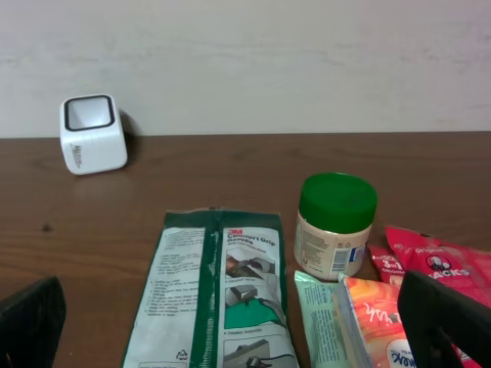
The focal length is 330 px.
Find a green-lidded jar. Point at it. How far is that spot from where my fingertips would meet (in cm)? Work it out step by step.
Where the fingertips would meet: at (225, 304), depth ≈ 9.5 cm
Green-lidded jar: at (337, 209), depth ≈ 27.6 cm
Ahead = object depth − fingertip depth = 27.6 − 9.5 = 18.1 cm
Right of the fingertips ≈ 9.2 cm
Down from the fingertips ≈ -1.3 cm
Straight-line distance = √(ahead² + right² + down²) = √(18.1² + 9.2² + (-1.3)²) = 20.3 cm
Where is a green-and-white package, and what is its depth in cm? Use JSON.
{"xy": [210, 325], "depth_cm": 26.0}
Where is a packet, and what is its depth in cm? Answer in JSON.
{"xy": [487, 275], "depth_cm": 27.0}
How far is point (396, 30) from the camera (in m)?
0.523
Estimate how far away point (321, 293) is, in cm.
27.5
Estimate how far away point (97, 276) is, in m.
0.327
